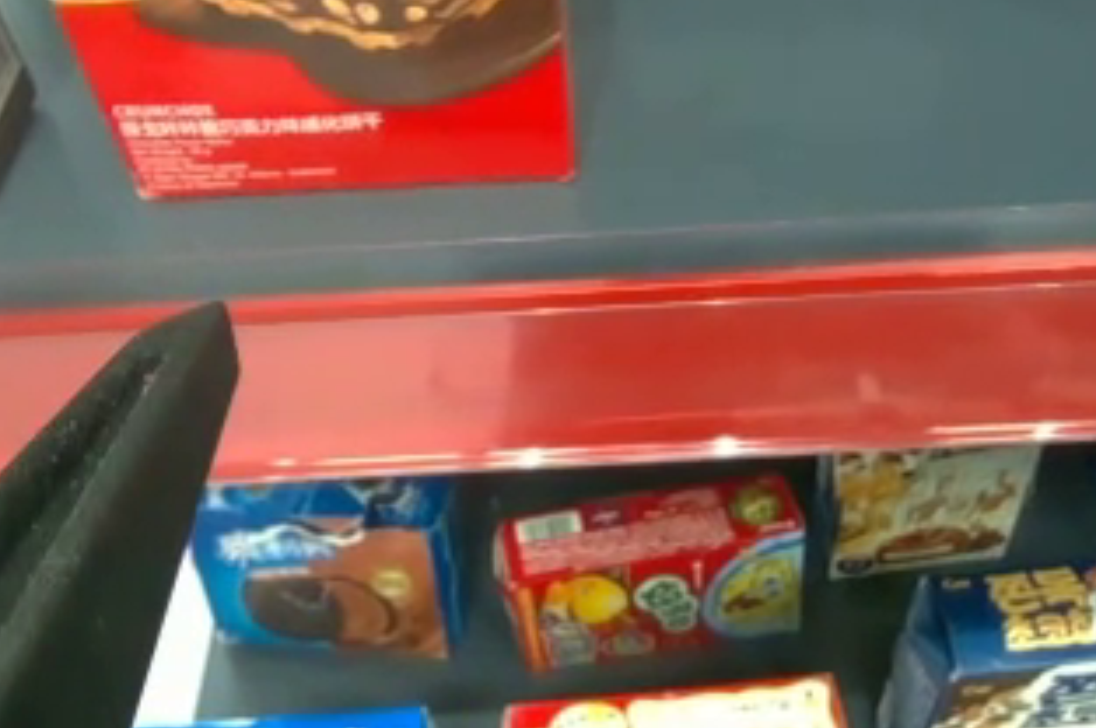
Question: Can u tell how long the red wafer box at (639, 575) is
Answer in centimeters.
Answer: 14.1

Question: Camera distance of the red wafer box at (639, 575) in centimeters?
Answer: 54.6

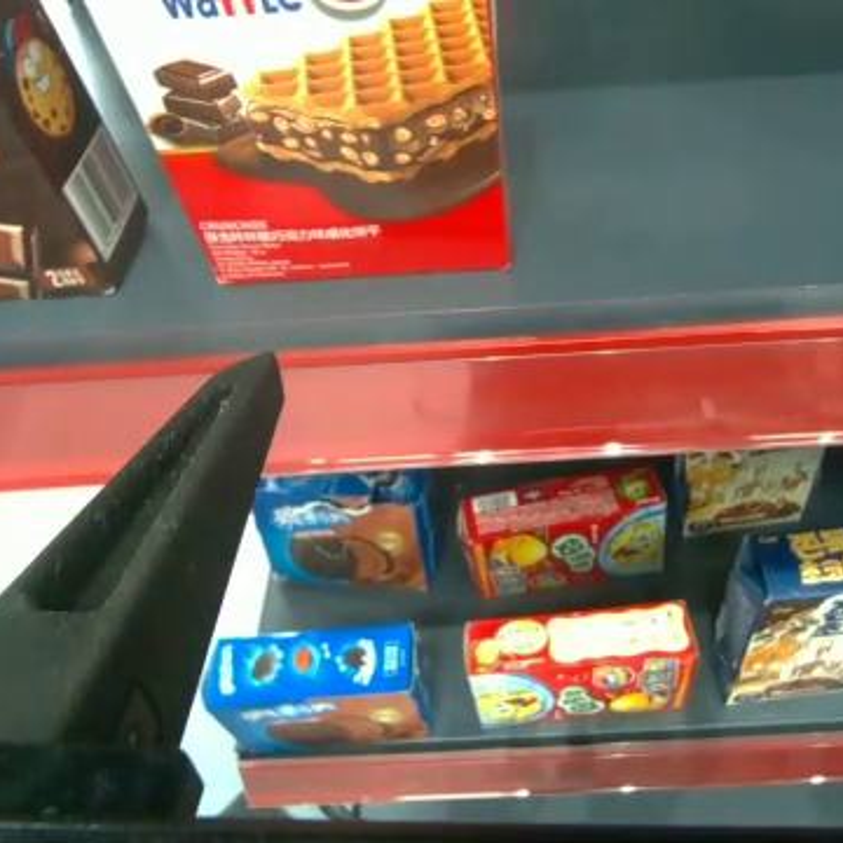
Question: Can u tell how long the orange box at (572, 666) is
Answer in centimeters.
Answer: 14.5

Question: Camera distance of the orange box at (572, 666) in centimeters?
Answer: 48.2

